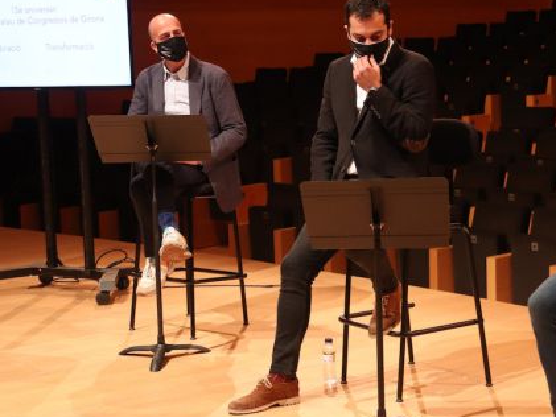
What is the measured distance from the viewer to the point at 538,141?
5855 millimetres

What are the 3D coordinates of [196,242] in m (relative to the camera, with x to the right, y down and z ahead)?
(-0.45, 0.18, 6.55)

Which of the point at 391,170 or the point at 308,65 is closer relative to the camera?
the point at 391,170

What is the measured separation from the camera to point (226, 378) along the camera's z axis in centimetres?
382

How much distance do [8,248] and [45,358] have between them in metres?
2.20

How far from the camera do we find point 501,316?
450 cm

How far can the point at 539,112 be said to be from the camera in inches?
255

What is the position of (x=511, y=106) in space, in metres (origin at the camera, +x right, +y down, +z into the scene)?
(1.37, -0.60, 6.92)

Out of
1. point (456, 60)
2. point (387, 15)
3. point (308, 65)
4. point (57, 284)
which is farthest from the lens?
point (308, 65)

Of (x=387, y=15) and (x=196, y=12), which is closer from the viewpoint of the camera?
(x=387, y=15)

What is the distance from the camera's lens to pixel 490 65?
26.6 feet

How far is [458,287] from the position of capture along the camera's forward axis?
17.0ft

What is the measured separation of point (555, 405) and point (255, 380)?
4.20 feet

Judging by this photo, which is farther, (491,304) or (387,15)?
(491,304)

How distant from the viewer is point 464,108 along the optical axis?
7.48 metres

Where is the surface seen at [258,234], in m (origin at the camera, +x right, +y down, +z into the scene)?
(-0.10, 0.13, 5.97)

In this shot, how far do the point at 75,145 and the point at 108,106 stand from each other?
1.61 metres

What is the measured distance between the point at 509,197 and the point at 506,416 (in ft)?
7.34

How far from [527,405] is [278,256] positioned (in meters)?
2.56

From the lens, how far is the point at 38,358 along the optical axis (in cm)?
417

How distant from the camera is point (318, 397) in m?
3.57

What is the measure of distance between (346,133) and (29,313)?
1947 millimetres

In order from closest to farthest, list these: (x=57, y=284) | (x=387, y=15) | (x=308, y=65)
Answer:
(x=387, y=15), (x=57, y=284), (x=308, y=65)
